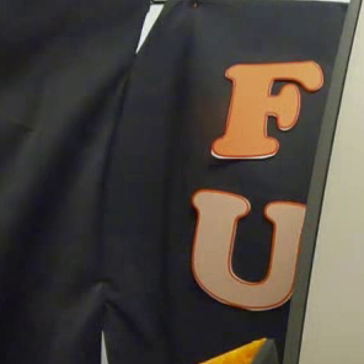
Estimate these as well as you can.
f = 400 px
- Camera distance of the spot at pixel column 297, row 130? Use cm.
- 93.8 cm.
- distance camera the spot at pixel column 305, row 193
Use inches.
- 35.3 in.
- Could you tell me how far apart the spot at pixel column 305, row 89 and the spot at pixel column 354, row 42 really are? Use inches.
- 20.5 in.
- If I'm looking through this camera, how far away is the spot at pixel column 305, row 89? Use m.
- 0.953 m.
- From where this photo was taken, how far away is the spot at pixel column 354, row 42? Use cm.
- 44.5 cm.
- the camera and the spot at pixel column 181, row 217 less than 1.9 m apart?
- Yes.
